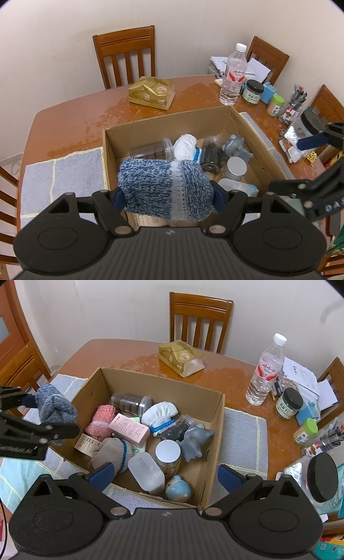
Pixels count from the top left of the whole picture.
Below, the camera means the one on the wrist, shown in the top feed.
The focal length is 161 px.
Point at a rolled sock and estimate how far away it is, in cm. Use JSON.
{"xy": [165, 190], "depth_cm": 11.7}
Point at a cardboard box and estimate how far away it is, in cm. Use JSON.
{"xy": [172, 121], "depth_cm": 33.1}
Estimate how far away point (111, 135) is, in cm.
30.4
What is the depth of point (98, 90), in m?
1.045
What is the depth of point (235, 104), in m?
0.543
